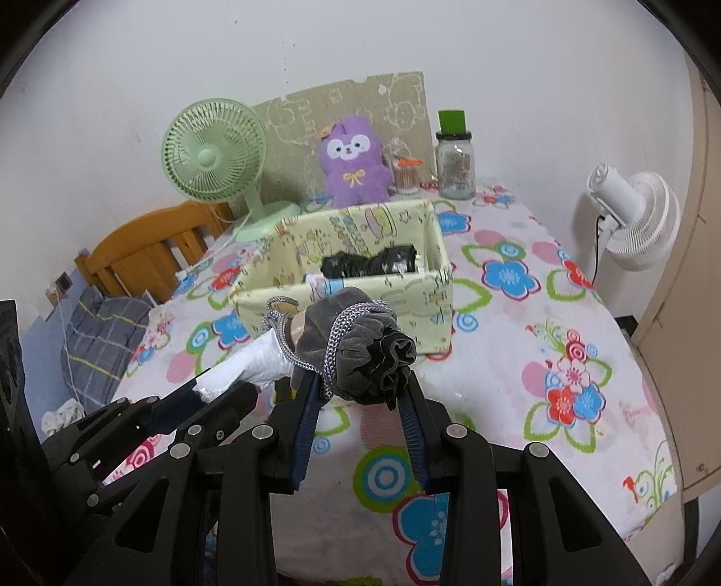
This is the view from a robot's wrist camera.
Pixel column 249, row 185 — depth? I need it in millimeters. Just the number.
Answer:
474
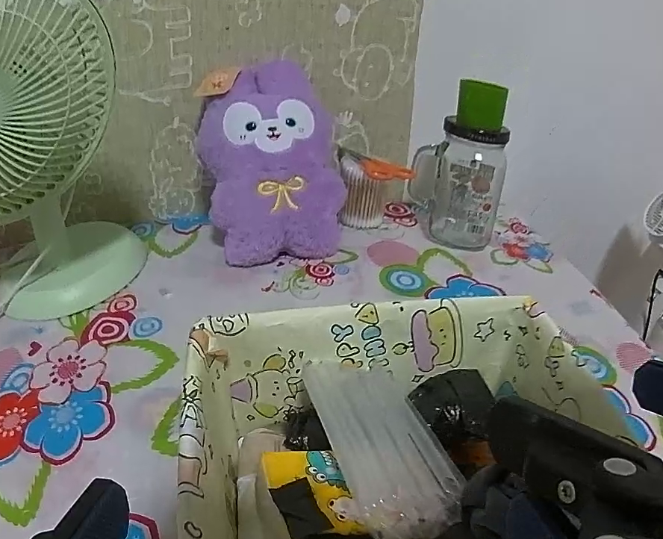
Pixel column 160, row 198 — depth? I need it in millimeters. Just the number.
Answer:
539
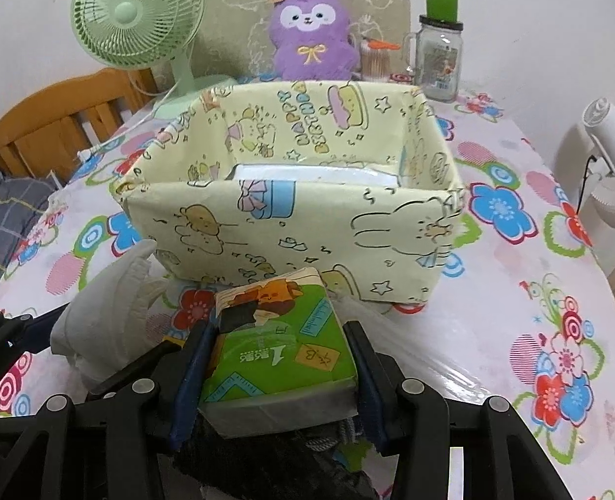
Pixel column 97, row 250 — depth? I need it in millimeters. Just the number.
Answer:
259
